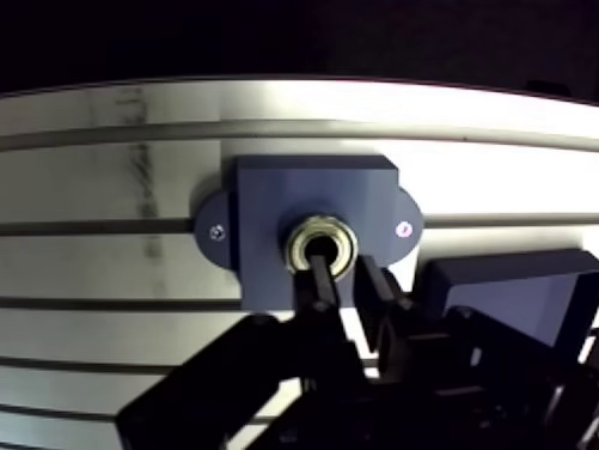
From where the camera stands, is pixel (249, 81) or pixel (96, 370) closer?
Pixel (249, 81).
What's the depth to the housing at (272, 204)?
That's 8.2 in.
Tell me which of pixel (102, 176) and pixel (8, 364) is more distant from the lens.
Farther: pixel (8, 364)
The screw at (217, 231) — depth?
Its depth is about 8.9 in.
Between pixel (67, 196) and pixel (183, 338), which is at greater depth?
pixel (183, 338)
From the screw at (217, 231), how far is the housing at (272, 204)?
Around 1.4 in.
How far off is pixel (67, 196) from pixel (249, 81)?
About 4.4 in apart.
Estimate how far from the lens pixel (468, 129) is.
Roughly 9.3 in.
